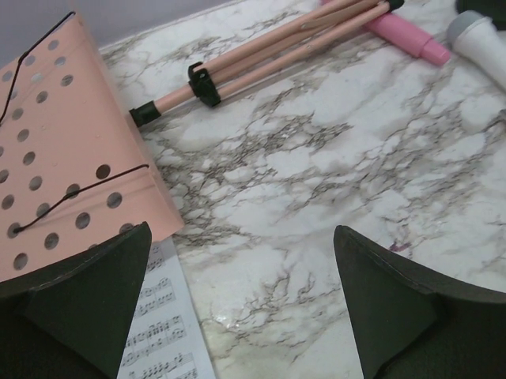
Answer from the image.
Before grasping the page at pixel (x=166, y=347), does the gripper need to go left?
Yes.
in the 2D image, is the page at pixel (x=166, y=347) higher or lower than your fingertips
Lower.
